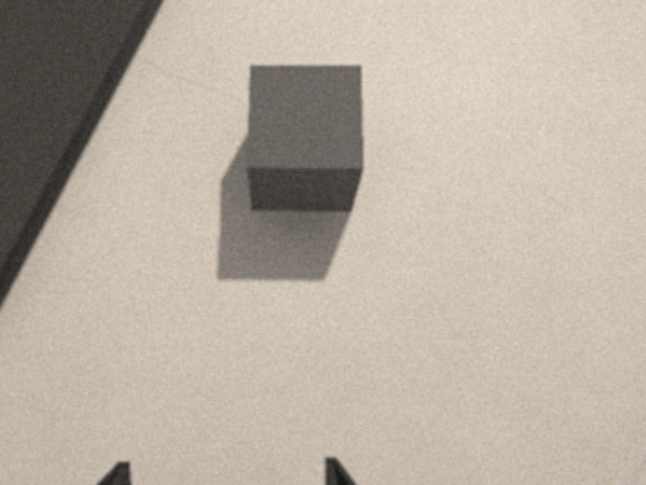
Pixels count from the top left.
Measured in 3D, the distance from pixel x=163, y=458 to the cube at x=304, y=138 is nine centimetres.
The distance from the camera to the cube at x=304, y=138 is eighteen centimetres.
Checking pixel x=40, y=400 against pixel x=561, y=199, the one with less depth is pixel x=40, y=400.
